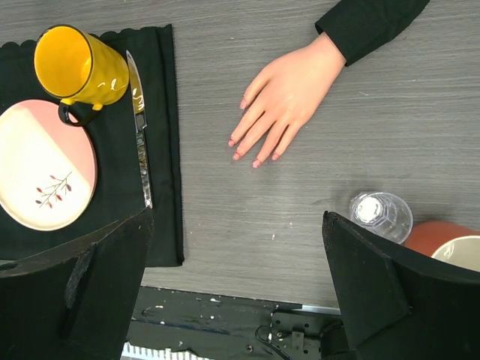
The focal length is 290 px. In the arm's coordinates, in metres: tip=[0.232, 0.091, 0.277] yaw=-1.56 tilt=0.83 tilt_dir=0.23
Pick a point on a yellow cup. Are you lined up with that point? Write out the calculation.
Yellow cup: at (77, 69)
Where the gripper would land if lowered vertically: (283, 179)
Error right in the picture ≈ -0.296 m
Error up in the picture ≈ 0.155 m
Picture right, in the arm's axes = (cos(yaw), sin(yaw)) = (cos(-1.56), sin(-1.56)) = (0.011, -1.000)
Picture up, in the arm's axes = (-sin(yaw), cos(yaw)) = (1.000, 0.011)
Move = error right × picture right + error up × picture up = -0.296 × (0.011, -1.000) + 0.155 × (1.000, 0.011) = (0.152, 0.298) m
Target = tip + move = (0.232, 0.091) + (0.152, 0.298) = (0.384, 0.389) m
Length of the move = √(0.152² + 0.298²) = 0.335 m
Lined up (within 0.02 m)? 0.335 ≥ 0.02, so no
